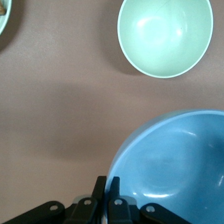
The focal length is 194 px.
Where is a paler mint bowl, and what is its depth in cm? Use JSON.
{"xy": [164, 35], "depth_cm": 31.3}
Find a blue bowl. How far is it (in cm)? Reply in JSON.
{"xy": [192, 173], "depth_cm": 19.5}
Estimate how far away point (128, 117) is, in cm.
35.3
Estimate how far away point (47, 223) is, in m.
0.103
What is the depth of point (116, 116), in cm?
35.1
